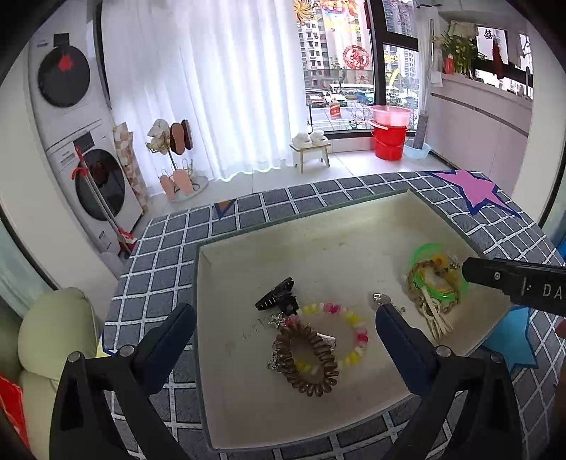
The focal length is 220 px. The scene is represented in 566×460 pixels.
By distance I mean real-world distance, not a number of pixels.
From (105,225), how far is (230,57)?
1.431 m

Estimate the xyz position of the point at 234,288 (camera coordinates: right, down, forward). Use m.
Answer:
(-0.054, 0.049, 0.223)

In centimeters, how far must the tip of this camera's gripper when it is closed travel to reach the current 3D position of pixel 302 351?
5.6

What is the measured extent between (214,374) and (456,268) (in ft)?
0.843

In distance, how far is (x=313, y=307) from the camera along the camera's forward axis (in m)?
0.182

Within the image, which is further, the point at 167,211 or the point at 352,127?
the point at 352,127

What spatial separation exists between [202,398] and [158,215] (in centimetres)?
169.1

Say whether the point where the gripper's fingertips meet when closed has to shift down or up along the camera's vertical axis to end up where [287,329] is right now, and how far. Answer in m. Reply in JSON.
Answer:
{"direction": "down", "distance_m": 0.034}

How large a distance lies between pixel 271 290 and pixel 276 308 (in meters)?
0.017

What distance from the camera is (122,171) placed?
4.053 feet

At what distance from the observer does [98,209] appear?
973 millimetres

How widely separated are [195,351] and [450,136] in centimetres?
213.1

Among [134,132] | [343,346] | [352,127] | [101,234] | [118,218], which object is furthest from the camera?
[352,127]

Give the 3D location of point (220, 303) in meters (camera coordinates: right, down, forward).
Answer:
(-0.066, 0.063, 0.210)

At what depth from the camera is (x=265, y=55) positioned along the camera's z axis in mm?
1135

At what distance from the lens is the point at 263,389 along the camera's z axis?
5.62 inches

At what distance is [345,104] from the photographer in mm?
1619

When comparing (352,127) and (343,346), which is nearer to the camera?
(343,346)

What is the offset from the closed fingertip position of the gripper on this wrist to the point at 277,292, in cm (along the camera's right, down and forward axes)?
(-0.7, 1.0, 6.2)

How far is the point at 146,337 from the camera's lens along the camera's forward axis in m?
0.070

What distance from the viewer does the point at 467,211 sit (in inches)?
10.48

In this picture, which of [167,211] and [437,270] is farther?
[167,211]

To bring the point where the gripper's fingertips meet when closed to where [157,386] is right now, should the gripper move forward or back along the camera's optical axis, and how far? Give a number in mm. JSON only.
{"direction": "back", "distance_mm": 72}

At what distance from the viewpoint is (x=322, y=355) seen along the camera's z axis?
145 mm

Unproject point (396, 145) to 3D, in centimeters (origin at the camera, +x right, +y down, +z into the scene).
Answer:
(94.2, -81.1, 154.7)

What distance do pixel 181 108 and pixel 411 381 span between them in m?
1.874

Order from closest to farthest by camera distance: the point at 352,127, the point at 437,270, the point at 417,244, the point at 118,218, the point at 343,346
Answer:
the point at 343,346 → the point at 437,270 → the point at 417,244 → the point at 118,218 → the point at 352,127
